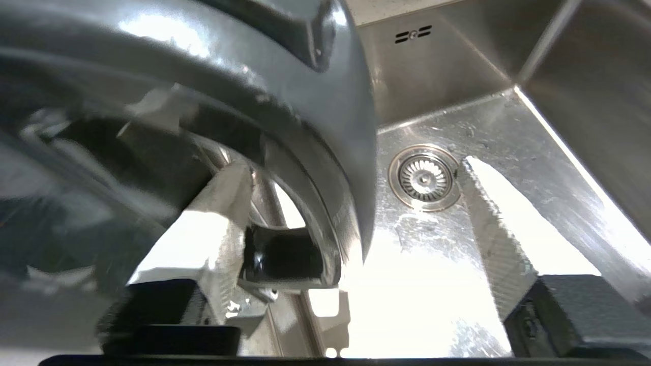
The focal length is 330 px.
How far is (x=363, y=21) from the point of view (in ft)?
1.226

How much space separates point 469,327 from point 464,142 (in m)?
0.283

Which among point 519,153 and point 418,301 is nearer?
point 418,301

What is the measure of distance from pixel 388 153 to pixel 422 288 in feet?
0.699

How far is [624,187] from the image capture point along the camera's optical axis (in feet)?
1.525

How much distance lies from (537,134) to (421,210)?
24.7cm

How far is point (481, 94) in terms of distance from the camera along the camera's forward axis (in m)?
0.566

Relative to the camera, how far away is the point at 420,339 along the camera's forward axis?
41.9 cm

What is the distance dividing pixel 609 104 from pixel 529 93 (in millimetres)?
134

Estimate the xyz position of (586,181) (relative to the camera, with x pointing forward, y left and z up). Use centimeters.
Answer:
(50.7, -40.1, 1.0)

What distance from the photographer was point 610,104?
44.7 cm

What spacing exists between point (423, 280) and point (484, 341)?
0.102 m

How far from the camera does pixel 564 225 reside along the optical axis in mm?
481

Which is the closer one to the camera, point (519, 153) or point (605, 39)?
point (605, 39)

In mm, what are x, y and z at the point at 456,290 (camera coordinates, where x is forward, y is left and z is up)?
(445, -175, -139)

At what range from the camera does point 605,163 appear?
479 mm

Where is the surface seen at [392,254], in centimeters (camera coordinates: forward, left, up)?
(46.6, -9.3, -9.4)

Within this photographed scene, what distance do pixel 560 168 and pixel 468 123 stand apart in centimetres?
15.7

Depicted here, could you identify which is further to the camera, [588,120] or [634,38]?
[588,120]

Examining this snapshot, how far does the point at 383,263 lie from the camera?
461 millimetres

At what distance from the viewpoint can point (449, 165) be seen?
525mm
